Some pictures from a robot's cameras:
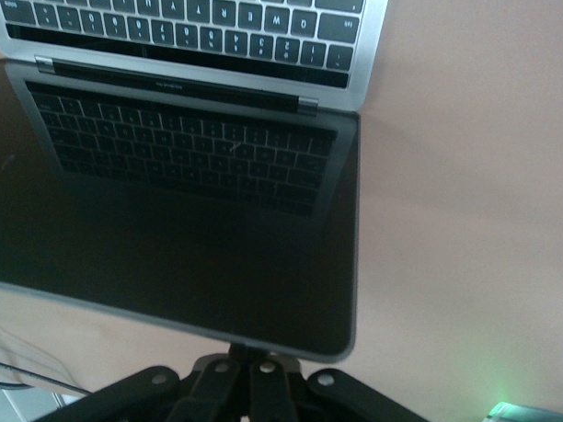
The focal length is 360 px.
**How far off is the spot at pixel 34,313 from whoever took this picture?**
50.6 cm.

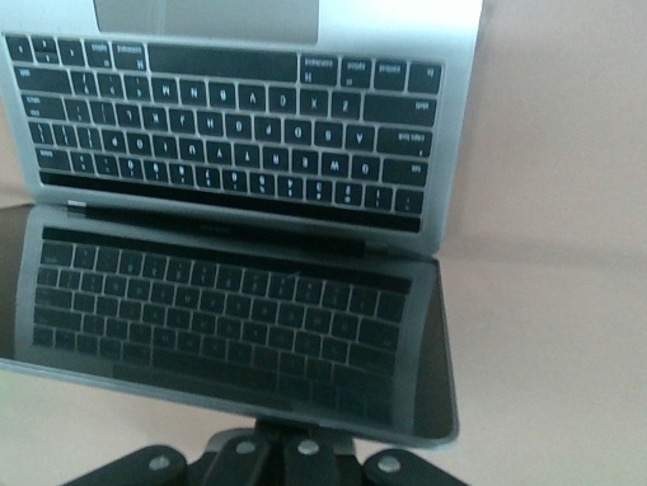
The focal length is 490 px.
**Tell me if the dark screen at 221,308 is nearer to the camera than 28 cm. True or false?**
True.

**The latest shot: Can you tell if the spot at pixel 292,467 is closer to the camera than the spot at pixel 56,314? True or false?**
True.

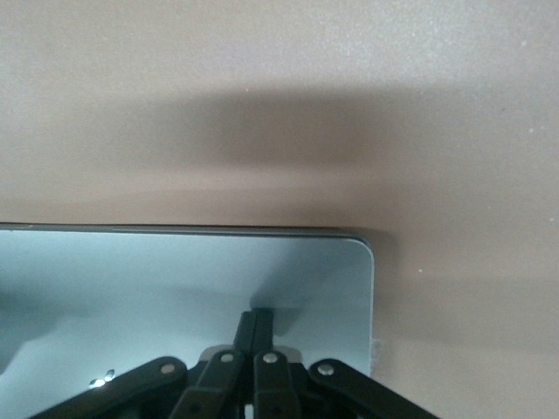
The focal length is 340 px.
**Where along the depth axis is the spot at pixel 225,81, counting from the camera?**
13.9 cm.

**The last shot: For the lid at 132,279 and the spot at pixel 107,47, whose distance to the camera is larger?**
The lid at 132,279.

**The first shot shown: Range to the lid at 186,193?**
16.9 cm.

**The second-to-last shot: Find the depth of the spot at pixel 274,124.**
29.5 cm.

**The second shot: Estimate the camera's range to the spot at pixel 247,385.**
15.6 cm.

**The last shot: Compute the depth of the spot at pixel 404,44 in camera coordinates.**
12.3 cm.

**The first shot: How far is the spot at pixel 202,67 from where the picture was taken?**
27.0 cm.

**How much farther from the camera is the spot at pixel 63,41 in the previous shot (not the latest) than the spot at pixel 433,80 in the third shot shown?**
17.4 cm.

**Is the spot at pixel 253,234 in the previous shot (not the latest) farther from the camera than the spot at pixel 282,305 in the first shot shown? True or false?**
True.

